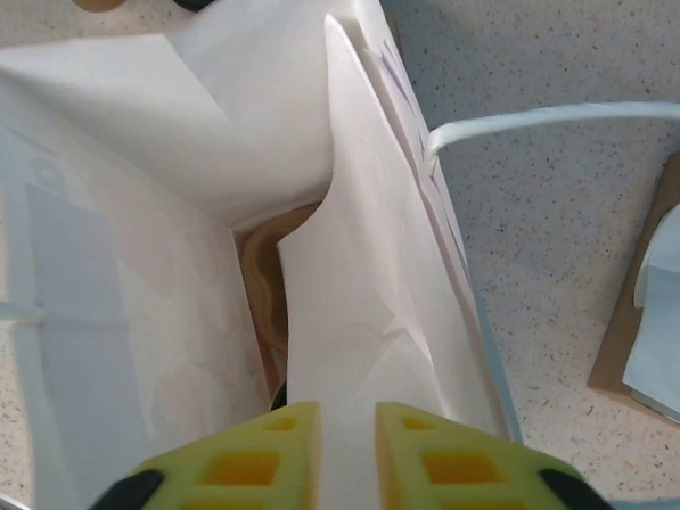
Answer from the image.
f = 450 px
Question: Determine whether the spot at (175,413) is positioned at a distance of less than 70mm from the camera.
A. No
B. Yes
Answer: A. No

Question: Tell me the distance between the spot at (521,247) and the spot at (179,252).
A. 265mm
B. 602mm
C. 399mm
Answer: A. 265mm

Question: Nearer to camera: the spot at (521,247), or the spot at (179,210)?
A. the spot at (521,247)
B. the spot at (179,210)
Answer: B. the spot at (179,210)

